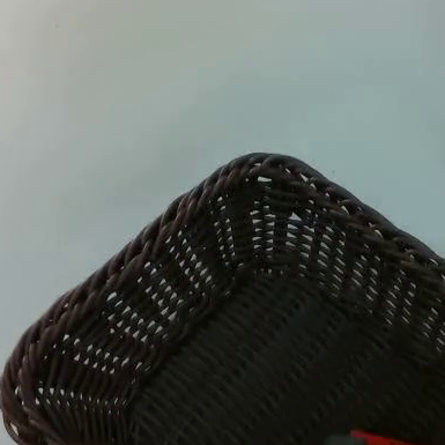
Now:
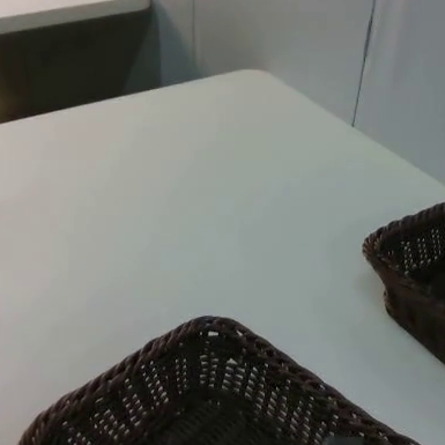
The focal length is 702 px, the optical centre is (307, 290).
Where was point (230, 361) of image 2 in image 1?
[293, 217]
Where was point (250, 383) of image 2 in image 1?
[323, 247]
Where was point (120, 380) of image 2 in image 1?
[139, 265]
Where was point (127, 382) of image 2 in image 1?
[149, 265]
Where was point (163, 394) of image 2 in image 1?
[203, 272]
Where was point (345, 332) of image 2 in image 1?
out of view
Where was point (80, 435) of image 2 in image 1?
[92, 347]
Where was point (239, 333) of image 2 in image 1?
[304, 178]
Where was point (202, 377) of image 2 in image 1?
[256, 240]
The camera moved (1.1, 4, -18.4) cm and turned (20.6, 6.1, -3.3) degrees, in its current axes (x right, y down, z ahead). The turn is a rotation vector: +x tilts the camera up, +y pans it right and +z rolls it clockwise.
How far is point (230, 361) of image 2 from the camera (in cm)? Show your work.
Same point in image 1: (293, 217)
Lens distortion: small
Without the rotation = (293, 217) rotated by (-20.6, -6.1, 3.3) degrees = (212, 471)
Shift in y = 471 - 361 = 110 px
Pixels from centre = 471 - 290 = 181 px
Depth = (focal length * move down - pixels from centre * move ahead) / shift = (702 * 4 - 181 * (-18.4)) / 110 = (2808 - (-3330.4)) / 110 = 6138.4 / 110 = 55.8 cm
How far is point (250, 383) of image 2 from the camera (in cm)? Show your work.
Same point in image 1: (323, 247)
Lens distortion: small
Without the rotation = (323, 247) rotated by (-20.6, -6.1, 3.3) degrees = (241, 505)
Shift in y = 505 - 383 = 122 px
Pixels from centre = 505 - 290 = 215 px
Depth = (focal length * move down - pixels from centre * move ahead) / shift = (702 * 4 - 215 * (-18.4)) / 122 = (2808 - (-3956)) / 122 = 6764 / 122 = 55.4 cm
